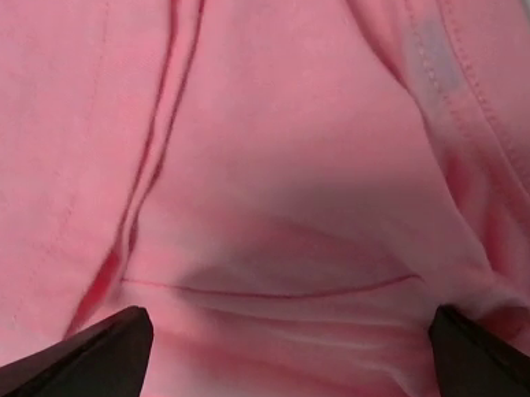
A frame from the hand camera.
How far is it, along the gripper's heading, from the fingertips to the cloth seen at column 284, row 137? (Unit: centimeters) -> 2.6
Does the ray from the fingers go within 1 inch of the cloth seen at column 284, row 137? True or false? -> false
